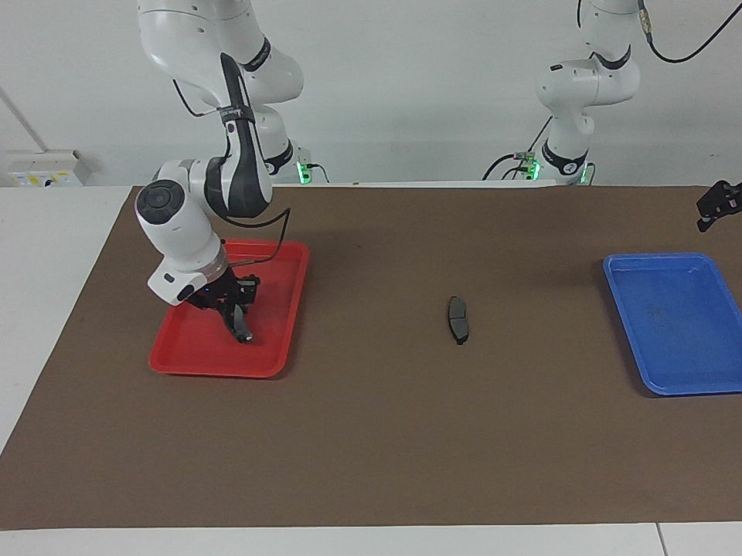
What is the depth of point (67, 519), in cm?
77.6
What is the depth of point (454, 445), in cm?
86.0
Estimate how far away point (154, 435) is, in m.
0.859
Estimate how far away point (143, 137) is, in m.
1.812
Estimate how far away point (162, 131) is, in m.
1.804
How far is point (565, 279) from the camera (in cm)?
107.6
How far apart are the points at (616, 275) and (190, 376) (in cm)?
92.0
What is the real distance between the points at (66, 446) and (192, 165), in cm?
55.8
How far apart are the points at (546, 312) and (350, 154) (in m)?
1.214
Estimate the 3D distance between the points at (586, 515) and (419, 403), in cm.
33.9
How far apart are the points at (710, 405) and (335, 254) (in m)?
0.840
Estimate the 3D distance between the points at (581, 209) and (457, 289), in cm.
40.6
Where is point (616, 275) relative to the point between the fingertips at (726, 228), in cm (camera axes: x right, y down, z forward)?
-7.5, 7.8, 26.9
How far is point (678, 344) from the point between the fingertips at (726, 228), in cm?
29.1
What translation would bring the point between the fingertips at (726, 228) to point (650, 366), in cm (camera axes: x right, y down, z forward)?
-5.5, 26.1, 15.1
